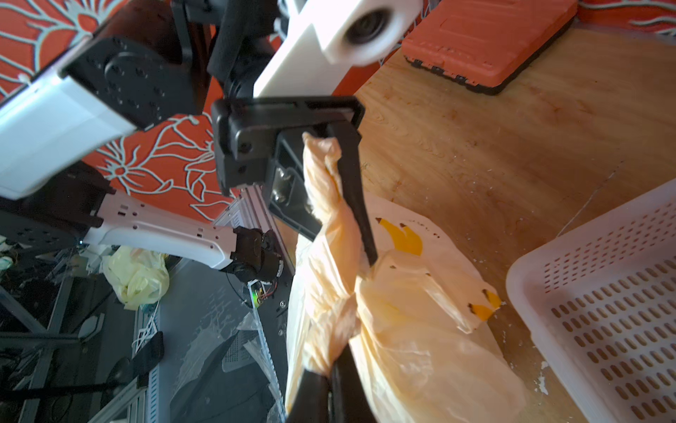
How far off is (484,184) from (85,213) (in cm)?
58.2

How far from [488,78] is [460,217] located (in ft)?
0.824

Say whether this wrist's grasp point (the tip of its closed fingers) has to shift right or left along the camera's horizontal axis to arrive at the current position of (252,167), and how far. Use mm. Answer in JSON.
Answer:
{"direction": "left", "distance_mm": 51}

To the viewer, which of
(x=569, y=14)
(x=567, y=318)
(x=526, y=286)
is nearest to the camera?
(x=526, y=286)

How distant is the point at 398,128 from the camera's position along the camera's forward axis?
1.824 feet

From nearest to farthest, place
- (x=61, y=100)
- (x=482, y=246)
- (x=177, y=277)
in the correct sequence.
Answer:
(x=61, y=100)
(x=482, y=246)
(x=177, y=277)

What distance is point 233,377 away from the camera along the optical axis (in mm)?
503

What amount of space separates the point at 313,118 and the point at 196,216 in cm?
75.3

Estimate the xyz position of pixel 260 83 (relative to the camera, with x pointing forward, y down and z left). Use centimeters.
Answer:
(13.5, -6.6, 4.0)

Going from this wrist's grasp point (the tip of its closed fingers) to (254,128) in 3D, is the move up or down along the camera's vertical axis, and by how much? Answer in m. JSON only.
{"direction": "up", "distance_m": 0.089}

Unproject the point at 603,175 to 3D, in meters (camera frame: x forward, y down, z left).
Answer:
(0.336, -0.041, -0.389)

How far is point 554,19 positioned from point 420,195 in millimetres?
361

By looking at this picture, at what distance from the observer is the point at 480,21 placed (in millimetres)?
489

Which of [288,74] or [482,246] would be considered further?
[482,246]

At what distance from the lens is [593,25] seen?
42.8 centimetres

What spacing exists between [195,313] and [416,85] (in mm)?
802

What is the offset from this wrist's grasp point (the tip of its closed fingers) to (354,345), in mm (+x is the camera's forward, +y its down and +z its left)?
(50, 29, -14)

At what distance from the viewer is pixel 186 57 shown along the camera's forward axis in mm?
176

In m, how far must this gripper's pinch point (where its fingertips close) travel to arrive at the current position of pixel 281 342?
0.446

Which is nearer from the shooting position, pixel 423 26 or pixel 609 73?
pixel 609 73

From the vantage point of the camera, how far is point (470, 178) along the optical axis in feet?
1.398

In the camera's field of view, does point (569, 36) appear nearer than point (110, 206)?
No

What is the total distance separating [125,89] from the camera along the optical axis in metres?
0.183

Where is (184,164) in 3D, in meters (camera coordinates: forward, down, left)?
(0.649, -0.108, 0.401)

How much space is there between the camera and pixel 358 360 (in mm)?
144

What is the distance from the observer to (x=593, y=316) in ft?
0.928

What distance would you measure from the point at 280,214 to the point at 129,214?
10.96 inches
